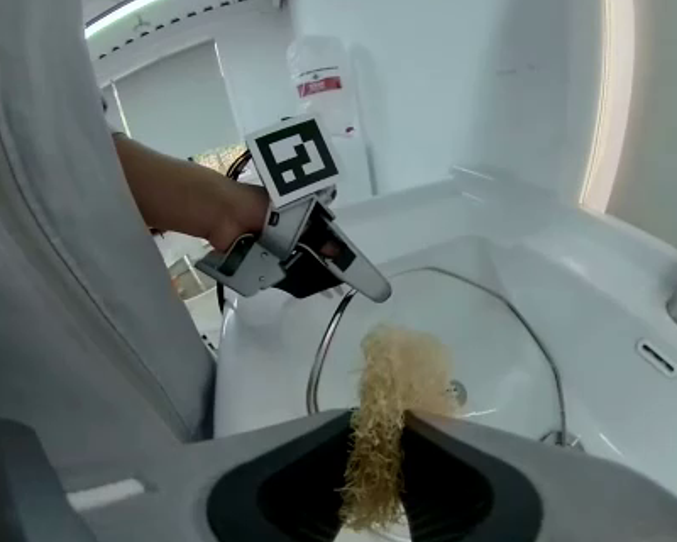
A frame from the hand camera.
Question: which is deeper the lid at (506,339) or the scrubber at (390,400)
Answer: lid

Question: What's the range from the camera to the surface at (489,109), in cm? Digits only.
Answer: 39.3

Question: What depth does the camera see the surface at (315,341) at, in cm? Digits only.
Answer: 31.4

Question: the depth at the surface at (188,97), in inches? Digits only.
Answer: 109.7

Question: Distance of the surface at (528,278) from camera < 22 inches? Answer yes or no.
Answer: yes

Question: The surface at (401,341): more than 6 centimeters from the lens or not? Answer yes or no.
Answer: yes

